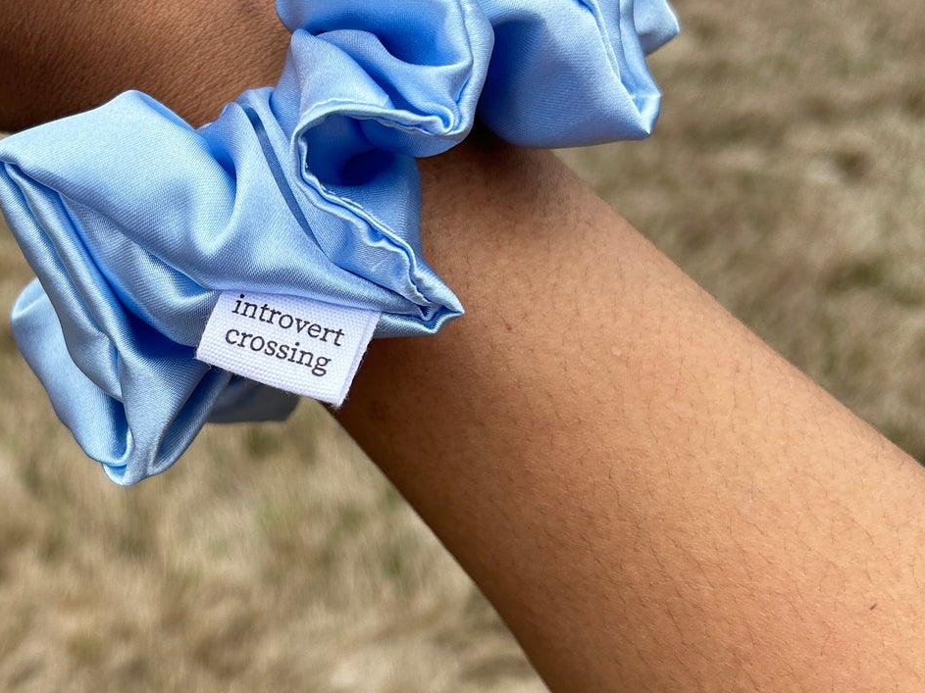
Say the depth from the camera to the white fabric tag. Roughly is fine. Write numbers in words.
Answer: thirty-three centimetres
